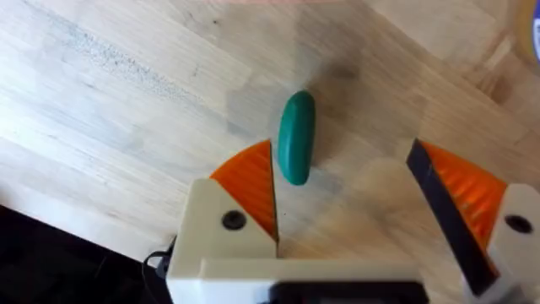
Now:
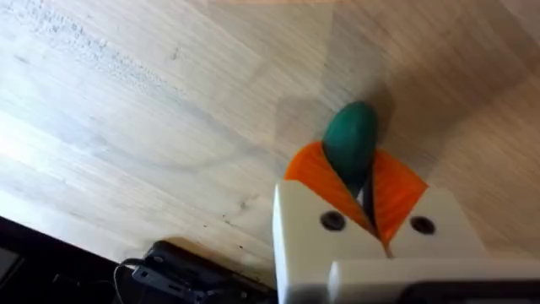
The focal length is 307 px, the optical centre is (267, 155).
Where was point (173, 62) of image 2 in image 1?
[194, 78]
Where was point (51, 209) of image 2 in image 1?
[92, 211]
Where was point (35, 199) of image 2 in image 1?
[80, 203]
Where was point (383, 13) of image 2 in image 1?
[324, 34]
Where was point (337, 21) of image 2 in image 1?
[297, 42]
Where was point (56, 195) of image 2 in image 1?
[98, 197]
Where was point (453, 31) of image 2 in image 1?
[369, 41]
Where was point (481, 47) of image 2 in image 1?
[389, 50]
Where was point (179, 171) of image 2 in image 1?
[197, 164]
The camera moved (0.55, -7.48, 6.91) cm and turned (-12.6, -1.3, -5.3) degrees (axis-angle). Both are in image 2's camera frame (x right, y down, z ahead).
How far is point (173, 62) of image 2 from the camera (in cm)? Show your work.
Match in image 1: (194, 78)
Lens distortion: small
With the camera's turn undone = (194, 78) rotated by (12.6, 1.3, 5.3) degrees = (207, -5)
Shift in y = -5 - 62 = -67 px
Pixels from centre = -5 - 155 = -160 px
Depth = (focal length * move down - pixels from centre * move ahead) / shift = (307 * (-7.48) - (-160) * 6.91) / (-67) = (-2296.36 - (-1105.6)) / (-67) = -1190.76 / (-67) = 17.8 cm
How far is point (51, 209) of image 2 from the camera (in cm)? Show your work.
Match in image 1: (92, 211)
Lens distortion: small
With the camera's turn undone = (92, 211) rotated by (12.6, 1.3, 5.3) degrees = (102, 127)
Shift in y = 127 - 209 = -82 px
Pixels from centre = 127 - 155 = -28 px
Depth = (focal length * move down - pixels from centre * move ahead) / shift = (307 * (-7.48) - (-28) * 6.91) / (-82) = (-2296.36 - (-193.48)) / (-82) = -2102.88 / (-82) = 25.6 cm
